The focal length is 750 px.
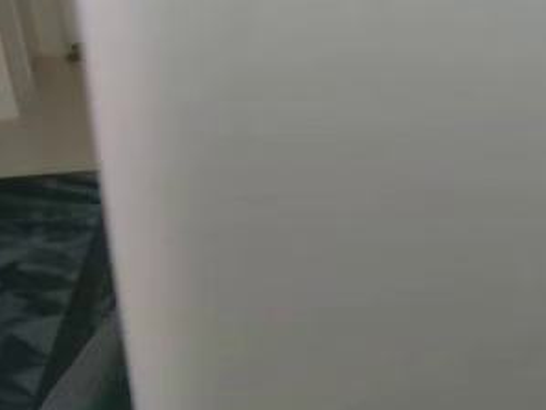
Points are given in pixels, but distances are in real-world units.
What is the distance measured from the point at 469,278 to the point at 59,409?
42mm

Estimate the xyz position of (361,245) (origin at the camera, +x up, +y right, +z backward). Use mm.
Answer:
(-3, 7, -55)

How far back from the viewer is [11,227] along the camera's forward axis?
477mm

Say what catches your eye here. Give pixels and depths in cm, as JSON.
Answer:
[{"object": "white panel", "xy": [482, 190], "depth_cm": 5.1}]

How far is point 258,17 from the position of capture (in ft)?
0.16

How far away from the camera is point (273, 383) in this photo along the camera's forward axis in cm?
6.1

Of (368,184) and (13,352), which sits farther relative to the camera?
(13,352)

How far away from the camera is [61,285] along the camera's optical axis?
0.40 metres

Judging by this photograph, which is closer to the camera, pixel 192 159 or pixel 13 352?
pixel 192 159

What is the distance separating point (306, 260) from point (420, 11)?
0.02 m

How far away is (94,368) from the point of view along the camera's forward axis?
76 mm

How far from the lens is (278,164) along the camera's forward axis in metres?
0.05

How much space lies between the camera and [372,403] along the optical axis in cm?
6.0

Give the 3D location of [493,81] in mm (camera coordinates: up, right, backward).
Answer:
(8, 15, -48)

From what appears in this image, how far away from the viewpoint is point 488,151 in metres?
0.05

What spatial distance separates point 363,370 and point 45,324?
1.084 ft
